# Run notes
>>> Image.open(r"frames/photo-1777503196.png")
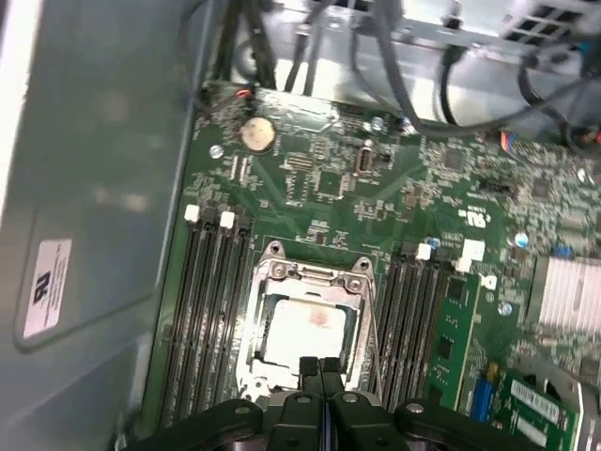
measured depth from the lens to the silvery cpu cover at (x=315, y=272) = 22.3 centimeters.
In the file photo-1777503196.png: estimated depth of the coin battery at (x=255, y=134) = 22.3 centimeters.
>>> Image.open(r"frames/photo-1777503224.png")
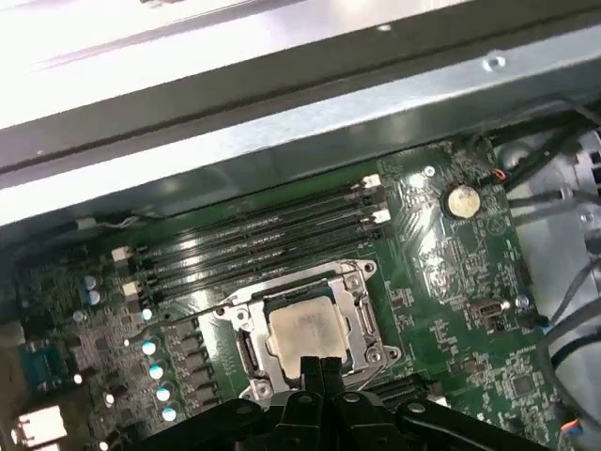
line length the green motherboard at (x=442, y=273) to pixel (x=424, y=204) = 4.5 centimeters.
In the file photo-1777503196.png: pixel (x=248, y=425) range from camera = 9.9 centimeters.
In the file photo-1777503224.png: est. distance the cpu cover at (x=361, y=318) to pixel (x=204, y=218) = 11.1 centimeters.
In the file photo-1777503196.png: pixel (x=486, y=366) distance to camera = 23.2 centimeters.
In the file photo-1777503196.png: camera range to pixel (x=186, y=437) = 8.8 centimeters.
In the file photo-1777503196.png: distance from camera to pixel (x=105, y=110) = 12.8 centimeters.
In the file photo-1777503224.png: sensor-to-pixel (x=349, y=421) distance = 10.1 centimeters.
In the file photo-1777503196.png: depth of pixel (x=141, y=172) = 17.1 centimeters.
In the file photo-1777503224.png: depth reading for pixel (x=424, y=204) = 22.9 centimeters.
